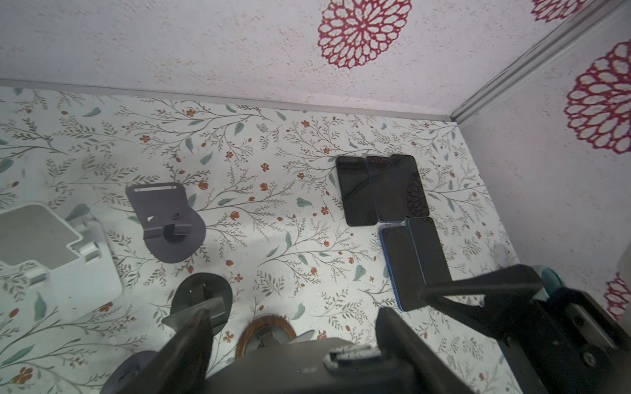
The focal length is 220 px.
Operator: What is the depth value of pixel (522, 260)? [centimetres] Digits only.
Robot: 58.1
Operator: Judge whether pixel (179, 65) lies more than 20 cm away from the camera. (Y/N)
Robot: Y
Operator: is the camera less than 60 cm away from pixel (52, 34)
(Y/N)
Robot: Y
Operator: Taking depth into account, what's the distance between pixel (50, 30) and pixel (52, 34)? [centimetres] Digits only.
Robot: 0.6
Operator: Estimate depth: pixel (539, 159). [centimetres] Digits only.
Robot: 53.8
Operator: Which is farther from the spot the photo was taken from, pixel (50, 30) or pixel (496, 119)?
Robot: pixel (496, 119)
